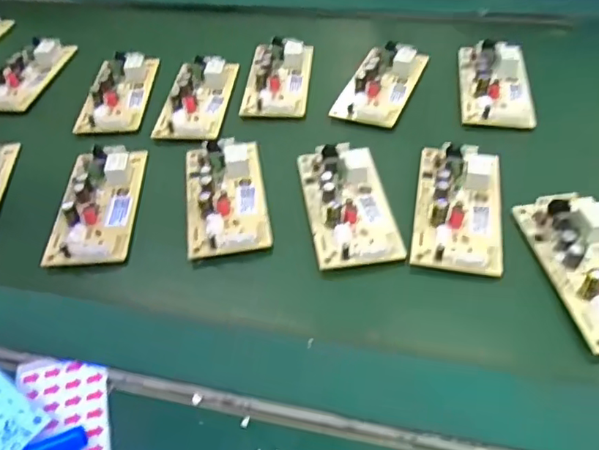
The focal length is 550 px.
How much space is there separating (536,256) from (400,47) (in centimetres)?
24.6

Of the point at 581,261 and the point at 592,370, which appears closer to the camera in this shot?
the point at 592,370

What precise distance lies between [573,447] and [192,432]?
0.189 m

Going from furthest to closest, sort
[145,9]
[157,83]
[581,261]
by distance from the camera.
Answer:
1. [145,9]
2. [157,83]
3. [581,261]

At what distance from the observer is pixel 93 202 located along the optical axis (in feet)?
1.308

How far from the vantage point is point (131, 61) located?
20.73 inches

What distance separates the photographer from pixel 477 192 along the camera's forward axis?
0.387 metres

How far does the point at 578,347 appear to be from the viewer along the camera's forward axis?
30.5 cm

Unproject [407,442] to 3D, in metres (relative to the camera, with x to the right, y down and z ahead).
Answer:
(0.054, 0.108, 0.276)

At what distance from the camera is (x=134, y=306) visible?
36.1 centimetres

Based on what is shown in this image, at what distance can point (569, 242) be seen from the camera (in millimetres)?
337

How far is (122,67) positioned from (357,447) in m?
0.407

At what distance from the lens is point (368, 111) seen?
0.458 meters

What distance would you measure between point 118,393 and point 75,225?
13.9cm

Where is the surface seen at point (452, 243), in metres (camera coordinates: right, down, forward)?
(0.098, 0.012, 0.355)

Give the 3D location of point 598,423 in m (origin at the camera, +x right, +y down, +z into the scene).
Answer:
(0.150, 0.099, 0.278)

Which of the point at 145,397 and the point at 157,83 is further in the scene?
the point at 157,83

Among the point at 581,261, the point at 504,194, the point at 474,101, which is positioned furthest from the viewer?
the point at 474,101

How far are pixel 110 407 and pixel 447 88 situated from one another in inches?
14.34

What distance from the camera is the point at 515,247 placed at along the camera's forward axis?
0.352 metres

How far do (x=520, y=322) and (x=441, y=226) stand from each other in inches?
3.07

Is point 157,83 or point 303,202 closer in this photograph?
point 303,202

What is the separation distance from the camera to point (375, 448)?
0.275m
